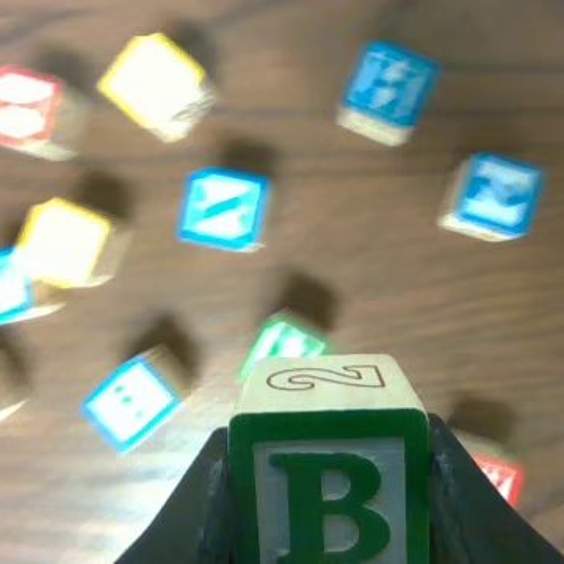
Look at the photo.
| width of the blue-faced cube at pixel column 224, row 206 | 0.035 m. |
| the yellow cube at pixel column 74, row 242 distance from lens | 0.221 m. |
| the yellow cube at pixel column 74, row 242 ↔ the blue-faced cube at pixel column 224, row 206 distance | 0.068 m. |
